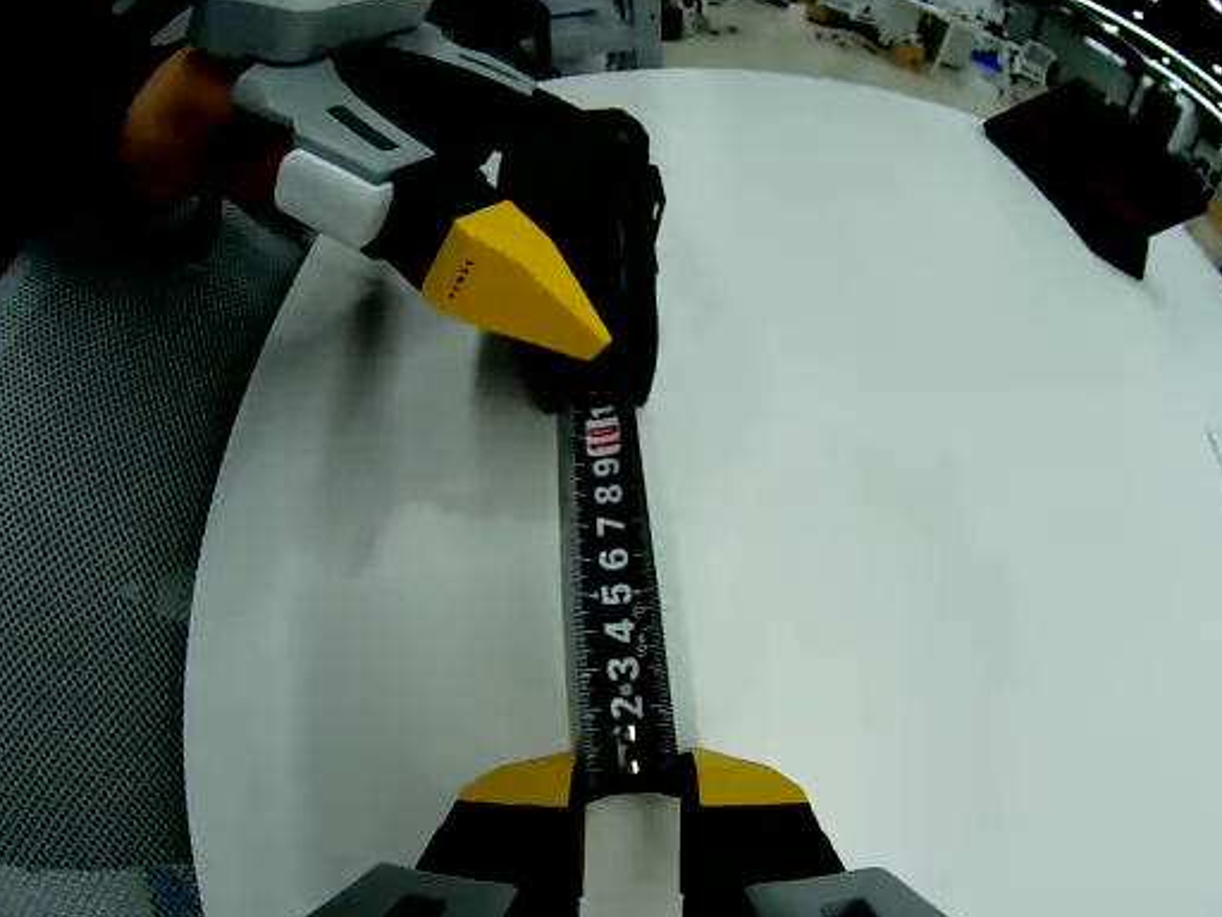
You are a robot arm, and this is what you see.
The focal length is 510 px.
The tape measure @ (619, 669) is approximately 2.2 cm in width.
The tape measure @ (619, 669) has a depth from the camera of 11.4 cm.
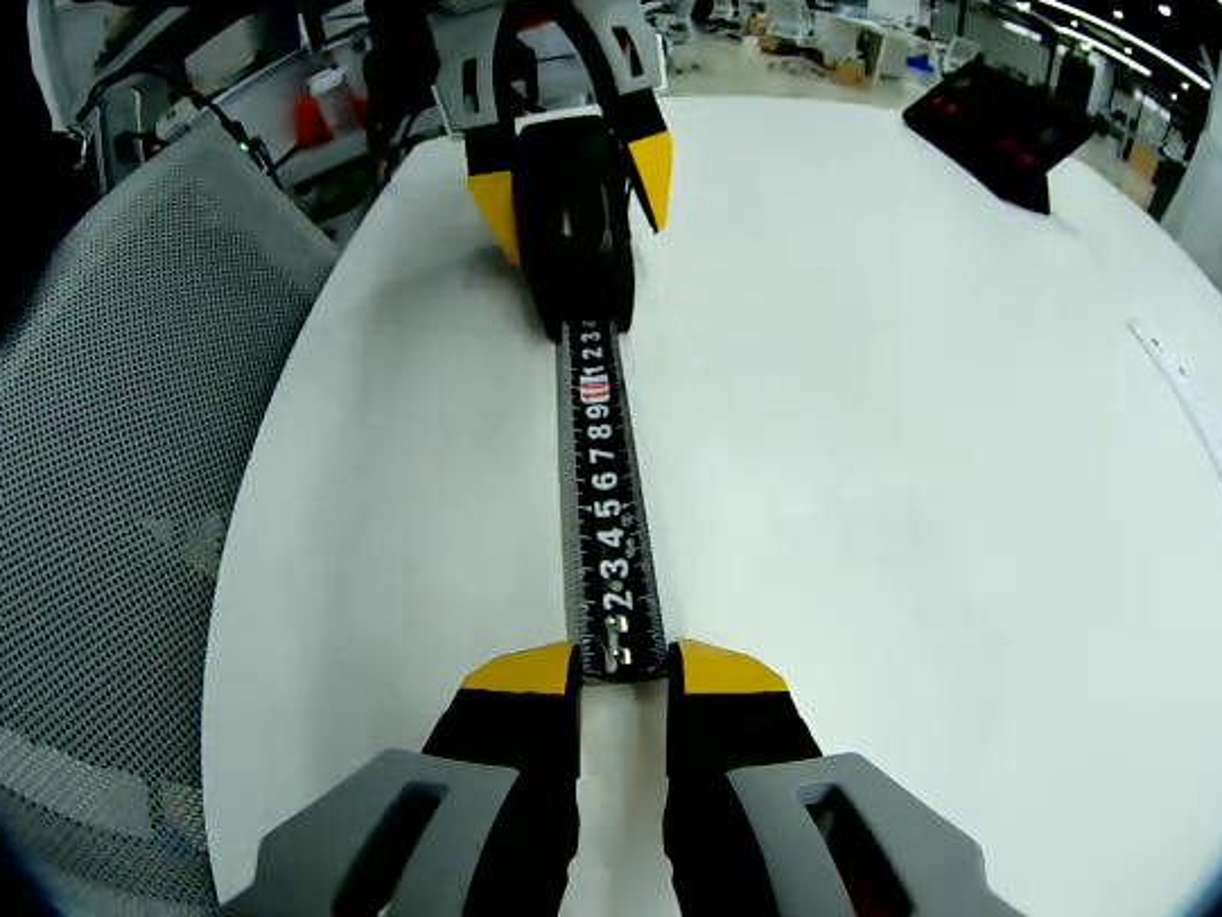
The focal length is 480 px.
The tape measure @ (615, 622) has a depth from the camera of 12.1 cm.
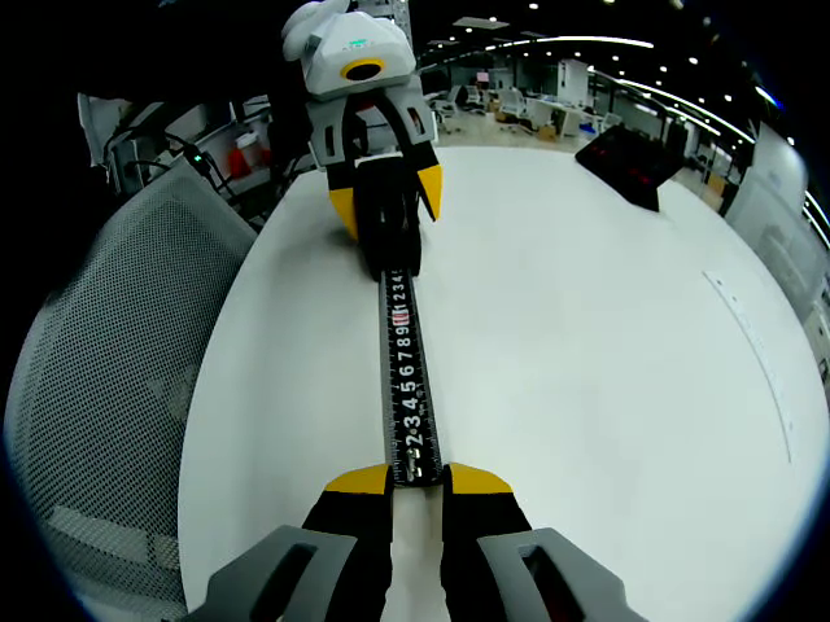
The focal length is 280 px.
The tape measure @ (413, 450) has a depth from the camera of 12.2 cm.
